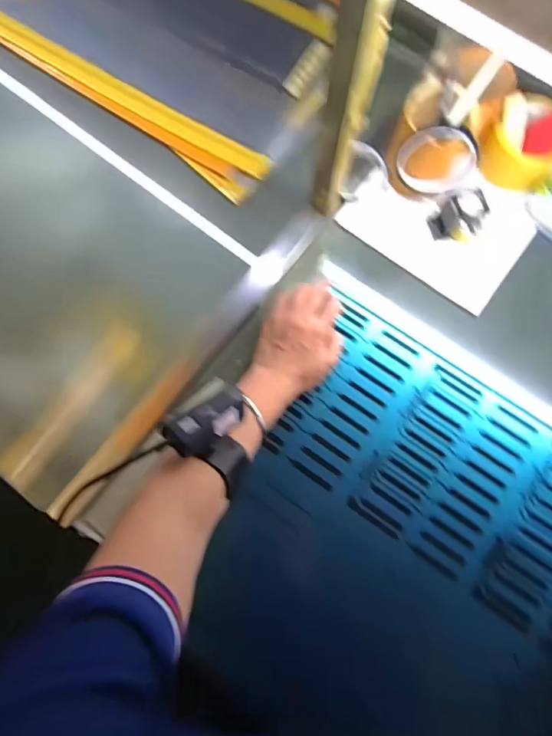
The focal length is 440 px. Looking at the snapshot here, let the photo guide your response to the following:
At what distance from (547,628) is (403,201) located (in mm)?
524

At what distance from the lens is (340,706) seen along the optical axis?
1.804 ft

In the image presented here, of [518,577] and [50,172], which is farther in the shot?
[50,172]

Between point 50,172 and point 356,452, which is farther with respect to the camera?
point 50,172

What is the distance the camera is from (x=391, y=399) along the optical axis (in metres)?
0.516

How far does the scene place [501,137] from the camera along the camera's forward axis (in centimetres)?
55.0

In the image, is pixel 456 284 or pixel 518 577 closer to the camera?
pixel 518 577

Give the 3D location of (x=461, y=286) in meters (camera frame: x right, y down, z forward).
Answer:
(0.237, -0.104, 0.556)

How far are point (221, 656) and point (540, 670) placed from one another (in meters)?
0.381

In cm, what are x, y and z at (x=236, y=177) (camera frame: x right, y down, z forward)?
(-5.3, -25.6, 58.7)

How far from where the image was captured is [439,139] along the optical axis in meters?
0.483

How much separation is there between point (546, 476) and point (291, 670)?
41.0 centimetres

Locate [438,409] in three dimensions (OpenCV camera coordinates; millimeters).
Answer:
(192, 49, 517)

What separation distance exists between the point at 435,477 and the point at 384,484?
0.059m

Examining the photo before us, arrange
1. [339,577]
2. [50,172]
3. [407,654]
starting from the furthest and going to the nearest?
[50,172], [339,577], [407,654]

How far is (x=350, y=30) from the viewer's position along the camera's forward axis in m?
0.328

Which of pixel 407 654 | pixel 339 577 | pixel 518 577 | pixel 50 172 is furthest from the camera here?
pixel 50 172

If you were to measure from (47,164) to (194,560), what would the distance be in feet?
2.380

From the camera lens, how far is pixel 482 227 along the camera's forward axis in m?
0.560

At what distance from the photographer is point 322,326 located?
0.501 m

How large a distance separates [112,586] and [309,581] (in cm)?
42.2

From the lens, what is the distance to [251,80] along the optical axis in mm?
630

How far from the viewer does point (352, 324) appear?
0.534m
